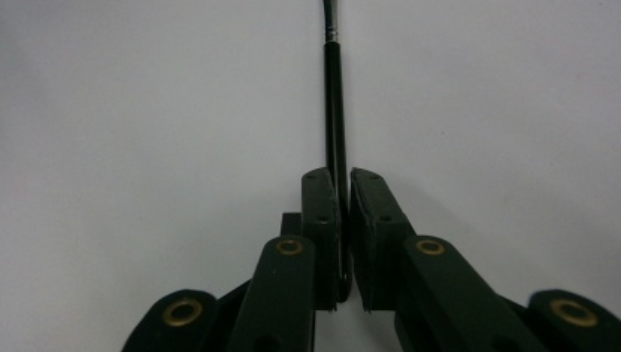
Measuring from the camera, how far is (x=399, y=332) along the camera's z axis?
2.97 inches

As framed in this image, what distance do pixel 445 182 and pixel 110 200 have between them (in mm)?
124

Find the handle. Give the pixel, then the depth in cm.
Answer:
[334,94], 13.2 cm

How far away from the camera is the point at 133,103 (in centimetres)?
14.2

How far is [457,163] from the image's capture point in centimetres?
11.7

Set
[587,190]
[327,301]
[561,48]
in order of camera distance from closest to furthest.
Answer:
[327,301] < [587,190] < [561,48]

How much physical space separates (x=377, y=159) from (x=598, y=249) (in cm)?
7.5

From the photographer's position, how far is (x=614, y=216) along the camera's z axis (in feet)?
0.344

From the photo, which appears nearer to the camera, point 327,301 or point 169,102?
point 327,301

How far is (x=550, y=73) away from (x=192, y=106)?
0.148 meters

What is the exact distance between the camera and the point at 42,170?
13.2 cm

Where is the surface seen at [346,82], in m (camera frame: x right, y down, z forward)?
(0.015, -0.039, 0.137)

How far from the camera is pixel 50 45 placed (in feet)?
0.532

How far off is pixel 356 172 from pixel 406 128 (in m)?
0.041

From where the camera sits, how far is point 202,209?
11.9cm

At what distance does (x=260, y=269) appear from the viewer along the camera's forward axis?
6.3 cm

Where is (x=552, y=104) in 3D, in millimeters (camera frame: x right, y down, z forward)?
(94, -27, 124)

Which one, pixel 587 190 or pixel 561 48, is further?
pixel 561 48
